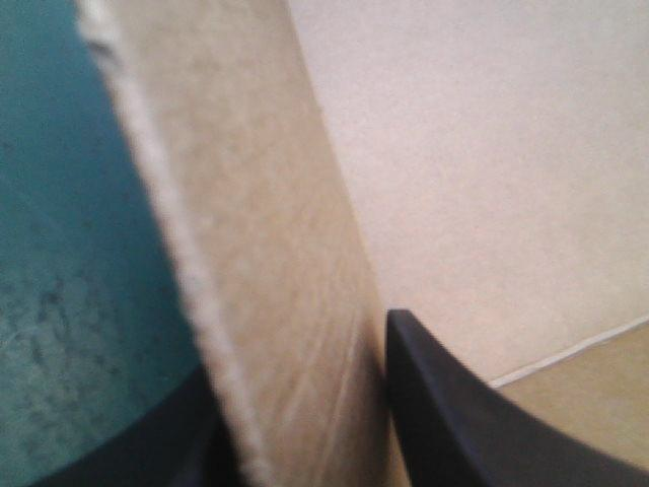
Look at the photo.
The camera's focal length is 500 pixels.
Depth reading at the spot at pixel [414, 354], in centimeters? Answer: Approximately 9.4cm
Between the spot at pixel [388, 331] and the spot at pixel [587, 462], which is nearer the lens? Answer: The spot at pixel [587, 462]
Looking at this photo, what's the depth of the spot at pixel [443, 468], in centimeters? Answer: Approximately 7.3cm
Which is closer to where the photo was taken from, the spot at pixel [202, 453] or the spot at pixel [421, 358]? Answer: The spot at pixel [202, 453]
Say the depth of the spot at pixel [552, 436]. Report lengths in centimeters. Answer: Approximately 6.8cm
